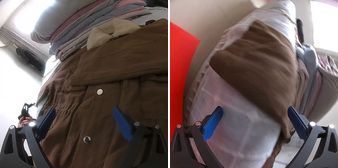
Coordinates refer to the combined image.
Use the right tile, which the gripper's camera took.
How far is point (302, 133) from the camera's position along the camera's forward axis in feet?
0.20

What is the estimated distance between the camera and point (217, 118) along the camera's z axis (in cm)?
9.0

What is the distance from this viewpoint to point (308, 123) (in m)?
0.06

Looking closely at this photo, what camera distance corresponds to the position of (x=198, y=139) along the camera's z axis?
4.0cm

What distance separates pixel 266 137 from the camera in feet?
0.28

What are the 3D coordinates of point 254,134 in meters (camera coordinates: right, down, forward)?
(0.001, 0.067, 0.089)

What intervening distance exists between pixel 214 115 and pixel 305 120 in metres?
0.11

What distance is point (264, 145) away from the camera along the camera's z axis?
0.268 ft

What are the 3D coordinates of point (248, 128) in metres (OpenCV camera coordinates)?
(-0.007, 0.058, 0.093)

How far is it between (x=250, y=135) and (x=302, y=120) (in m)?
0.07

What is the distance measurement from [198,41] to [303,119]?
7.22 inches

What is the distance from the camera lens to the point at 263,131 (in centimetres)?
9.0

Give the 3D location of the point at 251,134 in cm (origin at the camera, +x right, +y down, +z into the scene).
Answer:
(-0.3, 6.6, 9.0)

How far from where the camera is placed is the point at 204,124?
0.202ft

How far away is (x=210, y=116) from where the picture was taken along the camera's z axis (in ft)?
0.26
